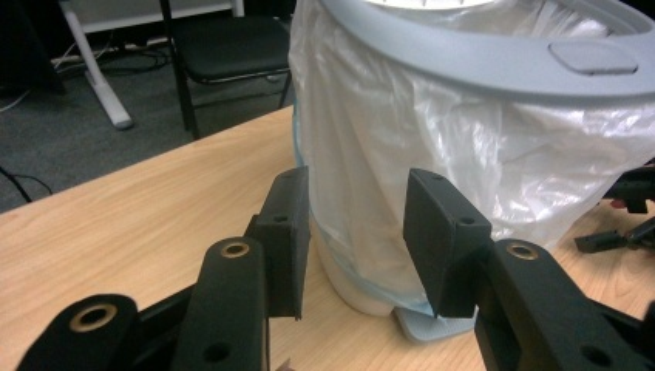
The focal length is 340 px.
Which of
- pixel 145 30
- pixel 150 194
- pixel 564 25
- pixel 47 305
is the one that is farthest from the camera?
pixel 145 30

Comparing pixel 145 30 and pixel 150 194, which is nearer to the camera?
pixel 150 194

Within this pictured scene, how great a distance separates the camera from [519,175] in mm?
157

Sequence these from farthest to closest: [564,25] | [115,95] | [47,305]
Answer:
[115,95]
[47,305]
[564,25]

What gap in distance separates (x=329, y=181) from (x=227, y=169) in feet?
0.79

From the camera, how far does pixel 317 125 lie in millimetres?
214

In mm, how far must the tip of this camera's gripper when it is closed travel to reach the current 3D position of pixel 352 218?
101

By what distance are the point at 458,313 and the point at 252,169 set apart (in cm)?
37.4

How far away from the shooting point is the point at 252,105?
1.53 metres

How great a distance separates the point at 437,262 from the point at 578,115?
9.9cm

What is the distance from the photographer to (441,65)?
13.0 cm

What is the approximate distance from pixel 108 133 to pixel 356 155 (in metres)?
1.47

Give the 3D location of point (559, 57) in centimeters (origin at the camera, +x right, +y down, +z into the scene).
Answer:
(9.5, -5.2, 13.6)

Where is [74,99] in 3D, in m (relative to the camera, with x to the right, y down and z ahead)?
(-1.115, -0.381, 1.468)

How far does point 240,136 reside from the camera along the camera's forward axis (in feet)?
1.55

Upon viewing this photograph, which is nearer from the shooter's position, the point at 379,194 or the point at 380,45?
the point at 380,45

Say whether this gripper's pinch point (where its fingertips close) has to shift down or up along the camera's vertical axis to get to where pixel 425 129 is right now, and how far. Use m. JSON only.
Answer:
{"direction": "up", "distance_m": 0.031}

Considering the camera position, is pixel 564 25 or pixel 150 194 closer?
pixel 564 25

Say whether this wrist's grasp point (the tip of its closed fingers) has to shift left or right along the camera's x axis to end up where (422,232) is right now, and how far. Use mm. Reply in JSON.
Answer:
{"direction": "right", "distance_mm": 17}

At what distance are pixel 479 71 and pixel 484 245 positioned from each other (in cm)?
8.1

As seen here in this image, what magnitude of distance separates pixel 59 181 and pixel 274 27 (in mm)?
911

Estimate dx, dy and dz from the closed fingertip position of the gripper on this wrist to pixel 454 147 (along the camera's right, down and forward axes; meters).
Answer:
(0.043, -0.023, 0.024)

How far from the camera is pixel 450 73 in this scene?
0.420ft

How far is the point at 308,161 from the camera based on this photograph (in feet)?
0.79

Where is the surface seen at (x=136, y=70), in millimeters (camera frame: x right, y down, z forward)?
(-950, -575, 1657)

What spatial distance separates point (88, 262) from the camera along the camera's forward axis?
32.0 cm

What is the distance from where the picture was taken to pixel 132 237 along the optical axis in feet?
1.13
